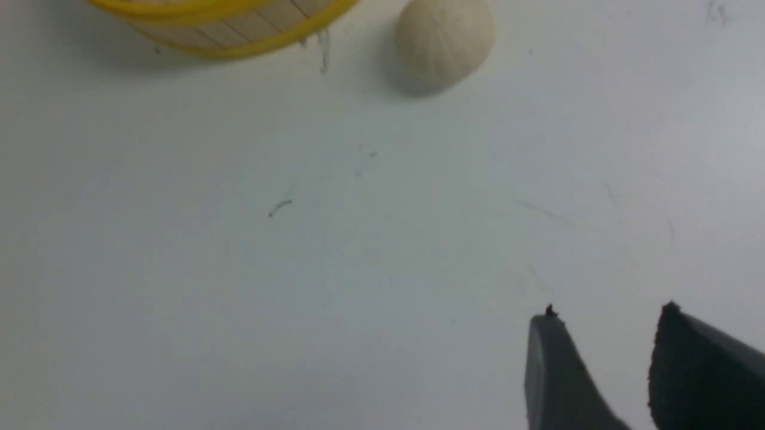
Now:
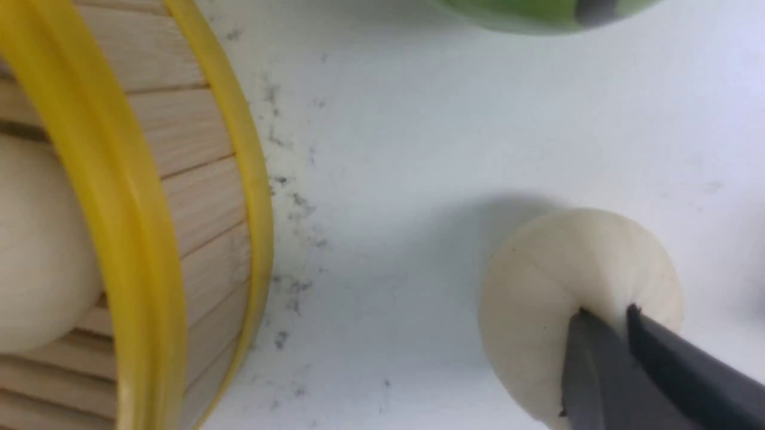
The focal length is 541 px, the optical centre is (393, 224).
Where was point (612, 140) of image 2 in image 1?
out of view
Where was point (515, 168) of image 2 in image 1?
out of view
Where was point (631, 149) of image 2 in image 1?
out of view
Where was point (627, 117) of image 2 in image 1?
out of view
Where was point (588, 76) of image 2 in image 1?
out of view
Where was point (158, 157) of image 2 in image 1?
out of view
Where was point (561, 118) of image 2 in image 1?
out of view
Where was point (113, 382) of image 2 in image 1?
out of view
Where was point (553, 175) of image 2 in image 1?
out of view
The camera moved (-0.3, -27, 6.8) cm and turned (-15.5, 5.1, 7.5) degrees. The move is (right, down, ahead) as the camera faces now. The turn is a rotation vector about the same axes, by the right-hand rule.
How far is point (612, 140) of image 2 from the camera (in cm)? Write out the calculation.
Match in image 1: out of view, so can't triangulate
Depth by eye ≈ 14.2 cm
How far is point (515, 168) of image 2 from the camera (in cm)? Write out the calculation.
Match in image 1: out of view, so can't triangulate
Depth by eye ≈ 14.8 cm
